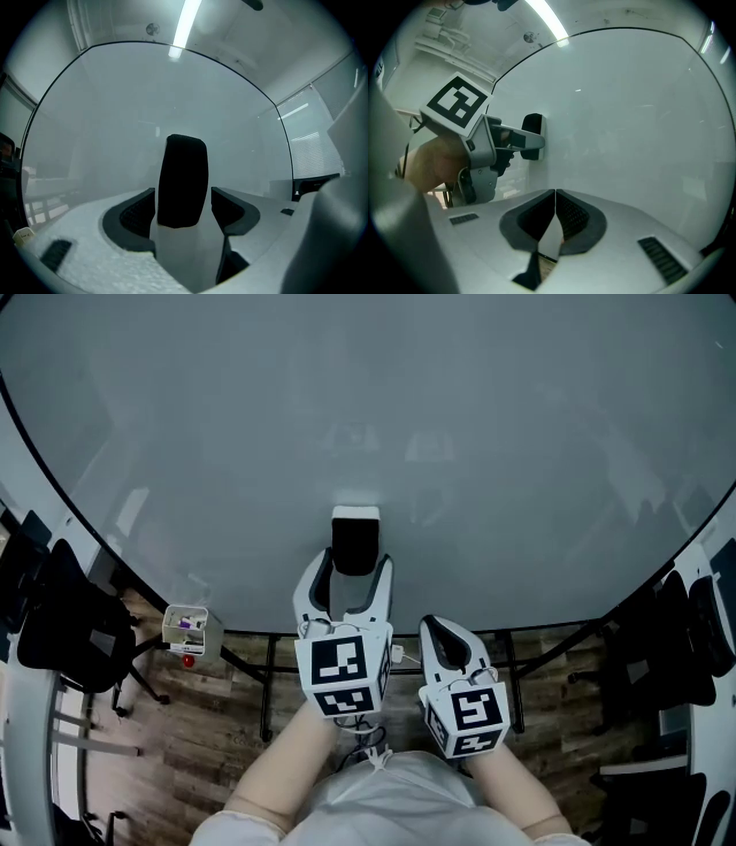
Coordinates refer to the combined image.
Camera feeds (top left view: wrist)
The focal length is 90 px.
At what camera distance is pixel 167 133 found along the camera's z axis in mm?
124

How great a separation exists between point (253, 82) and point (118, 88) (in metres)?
0.623

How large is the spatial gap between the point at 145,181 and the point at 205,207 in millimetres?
96

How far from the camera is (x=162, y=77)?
0.502 ft

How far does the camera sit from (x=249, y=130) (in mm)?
194

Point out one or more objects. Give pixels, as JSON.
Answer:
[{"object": "eraser", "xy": [182, 181]}]

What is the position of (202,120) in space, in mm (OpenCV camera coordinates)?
(32, -48, 151)

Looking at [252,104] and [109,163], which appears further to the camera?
[252,104]

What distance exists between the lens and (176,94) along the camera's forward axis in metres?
0.150

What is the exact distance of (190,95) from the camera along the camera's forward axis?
16.0 centimetres

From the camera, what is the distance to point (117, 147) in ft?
0.323

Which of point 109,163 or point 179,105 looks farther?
point 179,105

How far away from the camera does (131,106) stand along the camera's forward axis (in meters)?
0.118

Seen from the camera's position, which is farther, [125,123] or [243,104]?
[243,104]

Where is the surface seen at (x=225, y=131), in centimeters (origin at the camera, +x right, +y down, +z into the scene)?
(8.1, -3.0, 16.2)

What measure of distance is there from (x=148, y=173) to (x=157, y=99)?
4.72 inches

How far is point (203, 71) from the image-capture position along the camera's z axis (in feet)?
0.678

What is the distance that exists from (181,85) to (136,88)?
0.089 m
